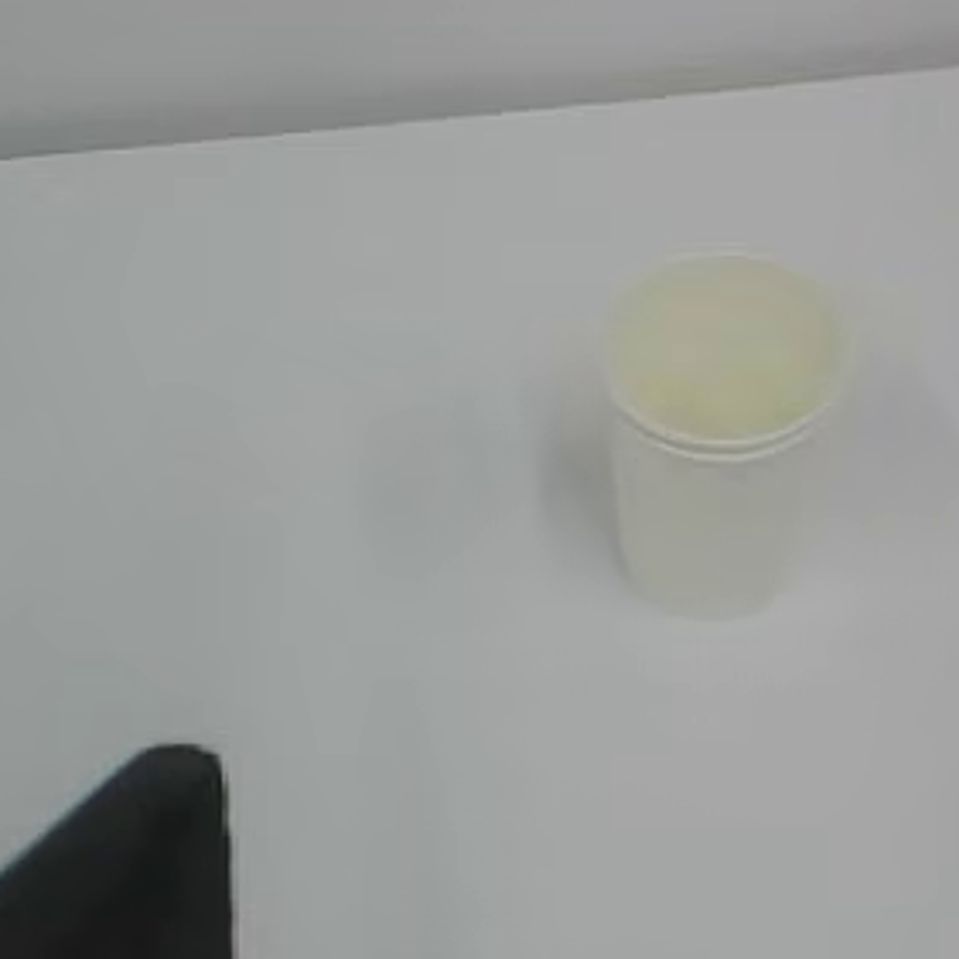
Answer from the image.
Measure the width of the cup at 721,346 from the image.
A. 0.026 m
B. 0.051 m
B. 0.051 m
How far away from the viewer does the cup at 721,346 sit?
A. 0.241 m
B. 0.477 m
B. 0.477 m
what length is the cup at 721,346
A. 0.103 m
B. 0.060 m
A. 0.103 m
